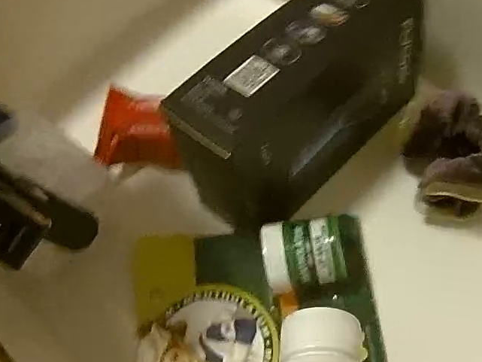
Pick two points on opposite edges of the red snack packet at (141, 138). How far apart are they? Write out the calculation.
Real size ≈ 3.6 cm
Endpoints: (137, 163), (150, 97)
Size in pixels = √((150 - 137)² + (163 - 97)²) = 67 px
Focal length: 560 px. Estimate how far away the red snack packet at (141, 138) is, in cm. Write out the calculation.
Distance = focal length · real size / size in pixels = 560 · 3.6 / 67 = 30.1 cm
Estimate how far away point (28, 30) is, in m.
0.270
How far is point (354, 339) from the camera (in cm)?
14.3
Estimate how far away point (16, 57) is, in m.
0.274
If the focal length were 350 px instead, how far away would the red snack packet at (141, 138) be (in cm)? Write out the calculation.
Distance = focal length · real size / size in pixels = 350 · 3.6 / 67 = 18.8 cm
